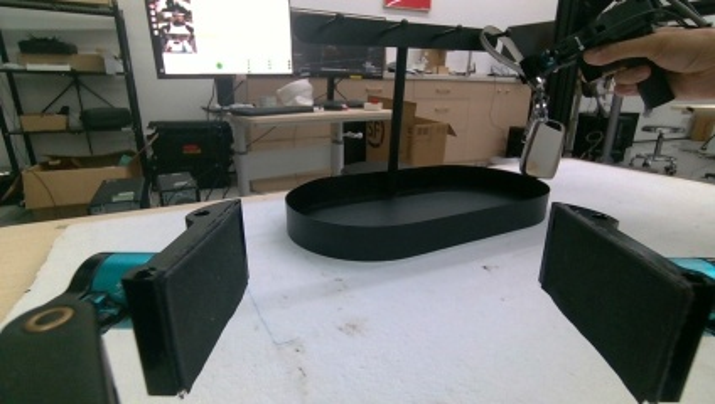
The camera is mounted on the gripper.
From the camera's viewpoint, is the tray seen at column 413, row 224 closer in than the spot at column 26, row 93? yes
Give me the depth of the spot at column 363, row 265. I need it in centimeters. Looks like 29.9 centimeters.
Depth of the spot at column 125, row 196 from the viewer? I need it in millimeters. The spot at column 125, row 196 sits about 1187 millimeters away.
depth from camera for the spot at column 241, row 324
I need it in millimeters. I'd say 219 millimeters.
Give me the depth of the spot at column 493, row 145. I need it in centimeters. Maybe 298.1 centimeters.
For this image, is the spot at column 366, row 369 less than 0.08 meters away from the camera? no
